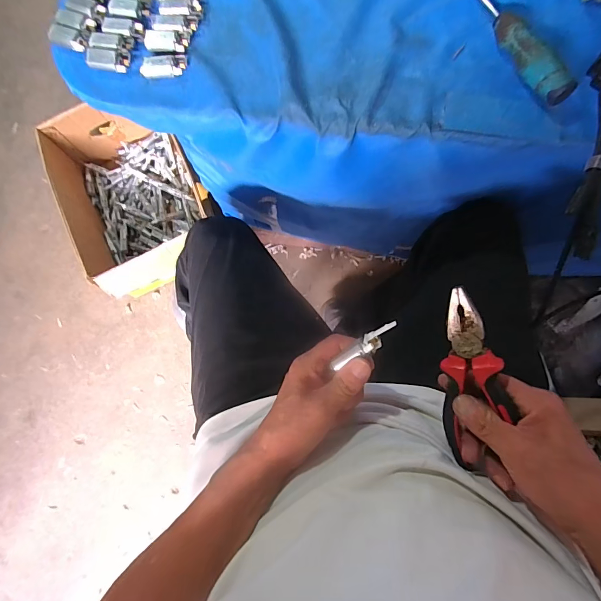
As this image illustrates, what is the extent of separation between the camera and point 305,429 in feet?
0.976

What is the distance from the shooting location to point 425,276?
59.3 cm

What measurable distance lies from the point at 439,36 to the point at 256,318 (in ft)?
1.223

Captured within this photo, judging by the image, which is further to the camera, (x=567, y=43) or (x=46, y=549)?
(x=46, y=549)

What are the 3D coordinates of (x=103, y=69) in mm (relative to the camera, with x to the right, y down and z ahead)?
(-210, -245, 392)

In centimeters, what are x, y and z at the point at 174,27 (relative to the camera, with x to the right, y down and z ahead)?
(-13.4, -29.1, 39.2)

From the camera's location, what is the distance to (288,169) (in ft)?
1.550

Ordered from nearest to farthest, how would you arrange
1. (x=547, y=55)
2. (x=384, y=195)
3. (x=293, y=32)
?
(x=547, y=55)
(x=293, y=32)
(x=384, y=195)

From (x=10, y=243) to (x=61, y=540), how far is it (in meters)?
0.801

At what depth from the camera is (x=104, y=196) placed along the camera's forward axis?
40.73 inches

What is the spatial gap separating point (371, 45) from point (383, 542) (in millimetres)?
454

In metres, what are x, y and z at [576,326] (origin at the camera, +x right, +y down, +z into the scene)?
(0.626, 0.058, 0.837)

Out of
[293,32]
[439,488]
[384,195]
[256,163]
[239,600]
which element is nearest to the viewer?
[239,600]

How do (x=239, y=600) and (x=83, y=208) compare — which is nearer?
(x=239, y=600)

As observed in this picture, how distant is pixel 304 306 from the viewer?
527 millimetres

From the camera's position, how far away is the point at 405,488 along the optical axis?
280 mm

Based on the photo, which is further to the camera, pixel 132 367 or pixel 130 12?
pixel 132 367

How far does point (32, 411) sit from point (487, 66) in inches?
47.19

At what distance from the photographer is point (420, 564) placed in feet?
0.769

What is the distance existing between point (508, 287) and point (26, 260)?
1213mm

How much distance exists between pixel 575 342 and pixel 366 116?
778 mm

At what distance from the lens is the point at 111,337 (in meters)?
1.001

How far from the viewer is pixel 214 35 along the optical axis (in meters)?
0.400
